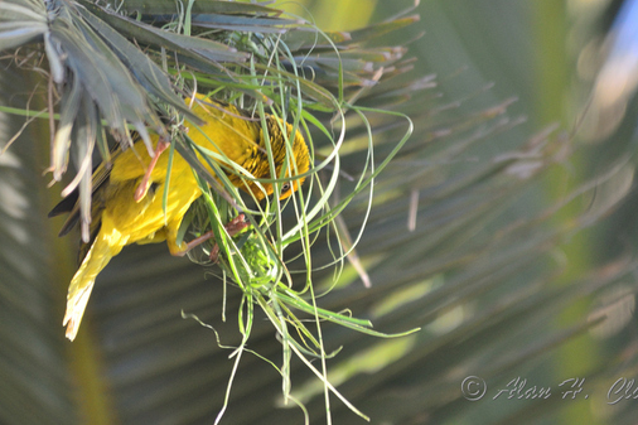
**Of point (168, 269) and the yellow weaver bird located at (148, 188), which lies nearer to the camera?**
Of point (168, 269) and the yellow weaver bird located at (148, 188), the lower depth value goes to the yellow weaver bird located at (148, 188).

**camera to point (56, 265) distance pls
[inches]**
The distance from the camera to point (56, 265) is 12.6 in.

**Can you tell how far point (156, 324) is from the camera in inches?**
The distance between the lens and point (156, 324) is 13.6 in.

